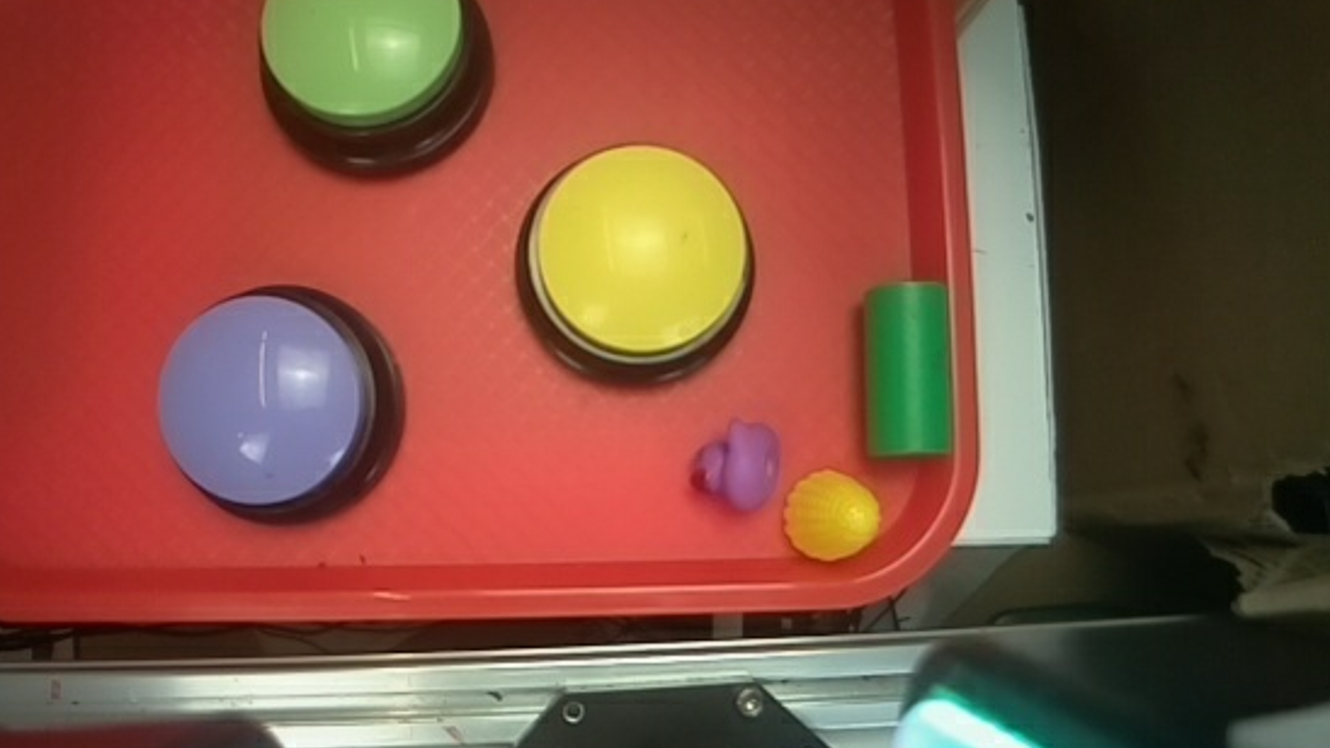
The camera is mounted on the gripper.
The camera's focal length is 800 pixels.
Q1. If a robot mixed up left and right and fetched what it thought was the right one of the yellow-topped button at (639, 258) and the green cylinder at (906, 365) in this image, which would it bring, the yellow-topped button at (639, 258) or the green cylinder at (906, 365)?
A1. The yellow-topped button.

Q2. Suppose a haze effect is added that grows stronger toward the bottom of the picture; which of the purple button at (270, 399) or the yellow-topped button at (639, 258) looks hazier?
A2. The purple button.

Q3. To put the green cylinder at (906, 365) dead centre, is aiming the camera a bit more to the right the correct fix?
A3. Yes.

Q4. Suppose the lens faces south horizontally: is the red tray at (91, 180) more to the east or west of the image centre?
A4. East.

